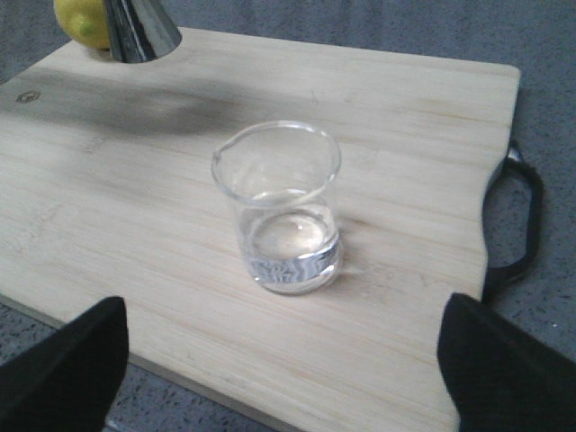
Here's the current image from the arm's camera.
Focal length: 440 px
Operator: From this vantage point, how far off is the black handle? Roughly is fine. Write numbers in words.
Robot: twenty centimetres
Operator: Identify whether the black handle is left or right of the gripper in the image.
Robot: right
